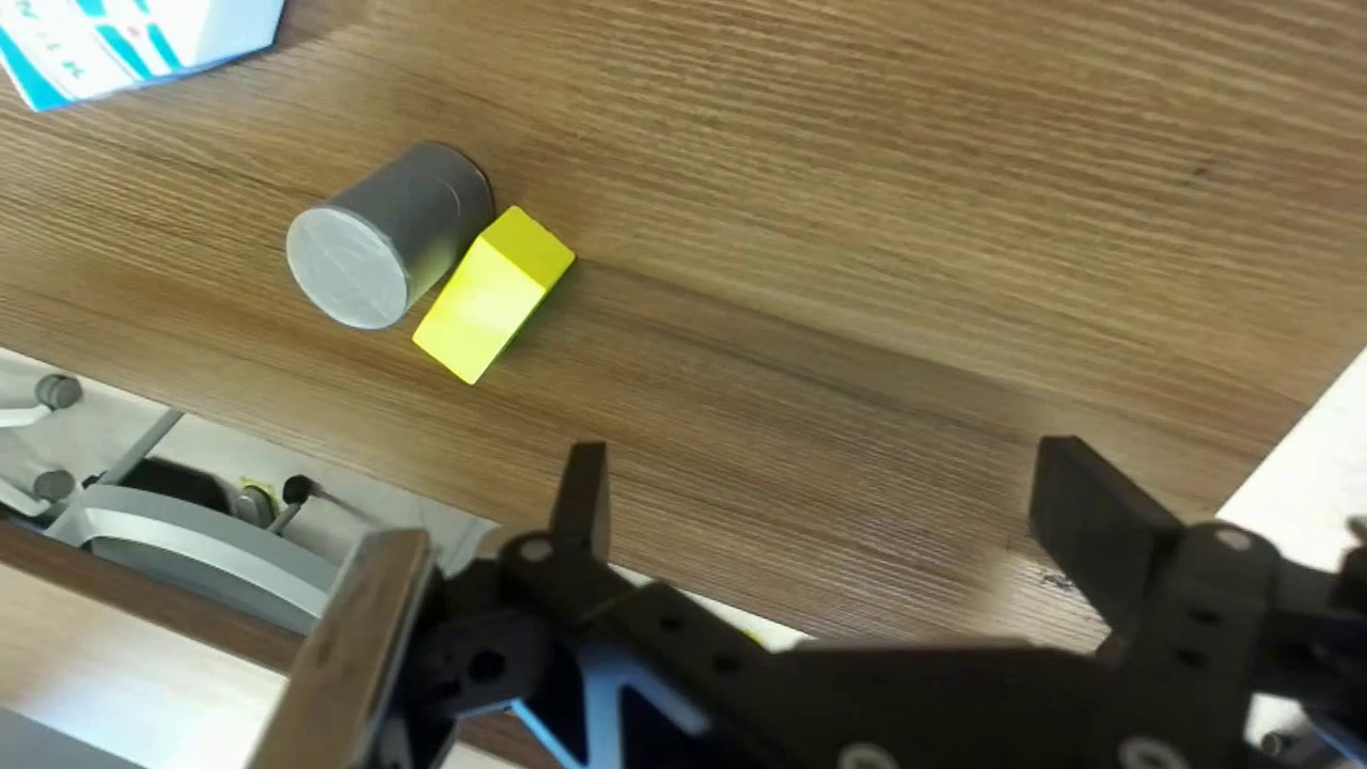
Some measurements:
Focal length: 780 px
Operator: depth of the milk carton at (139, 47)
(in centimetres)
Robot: Somewhere near 24 centimetres.
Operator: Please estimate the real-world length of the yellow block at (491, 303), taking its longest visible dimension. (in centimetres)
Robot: It comes to about 6 centimetres.
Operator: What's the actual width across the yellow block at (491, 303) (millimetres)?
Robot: Something like 30 millimetres.
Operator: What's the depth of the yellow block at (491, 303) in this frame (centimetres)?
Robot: The camera is 27 centimetres from the yellow block at (491, 303).
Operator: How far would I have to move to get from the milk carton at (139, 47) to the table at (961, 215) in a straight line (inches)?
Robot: Approximately 10 inches.
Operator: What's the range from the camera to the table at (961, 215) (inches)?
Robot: Estimated at 10 inches.
